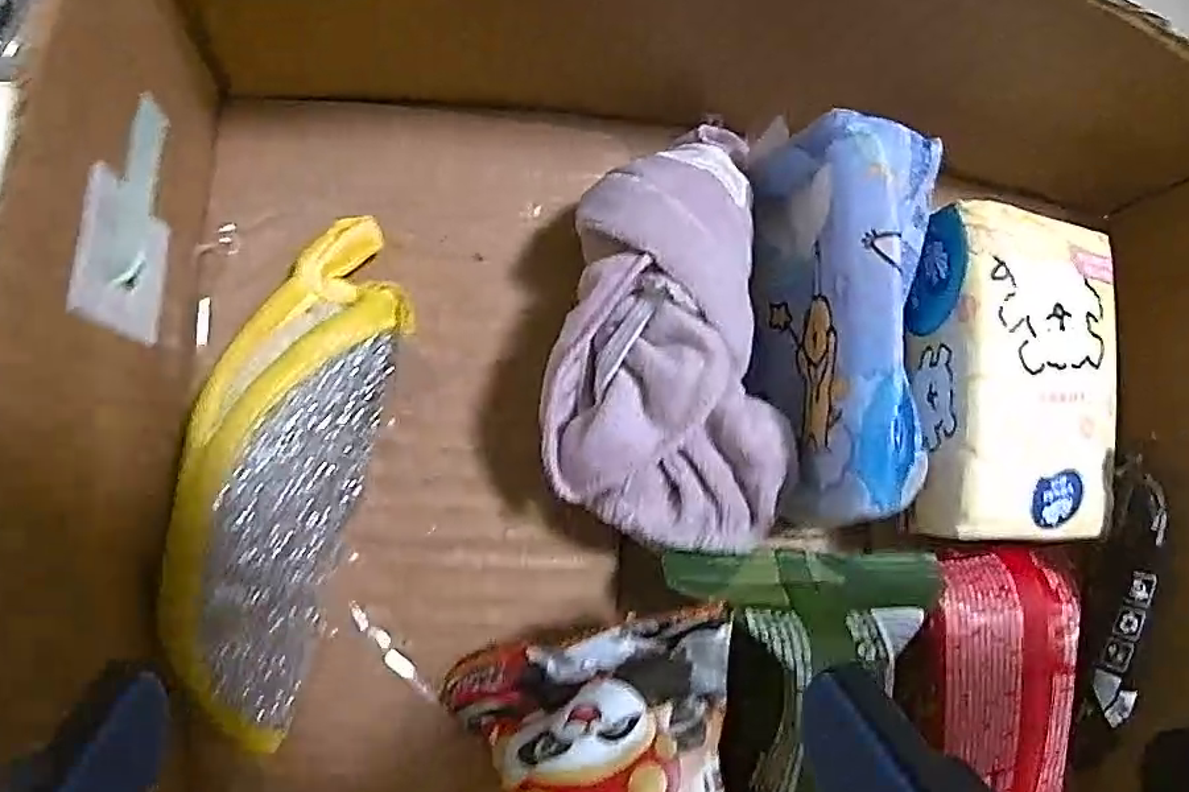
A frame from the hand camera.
**Question:** If the camera image is displayed rotated a half-turn, which side, left or right, would the orange cartoon snack packet seen at <603, 727> be on relative to the green packet seen at <808, 609>? Return JSON.
**Answer:** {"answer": "right"}

**Question:** Which direction, right or left in the image, do you nudge the orange cartoon snack packet seen at <603, 727> to move it farther from the green packet seen at <808, 609>? Return JSON.
**Answer:** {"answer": "left"}

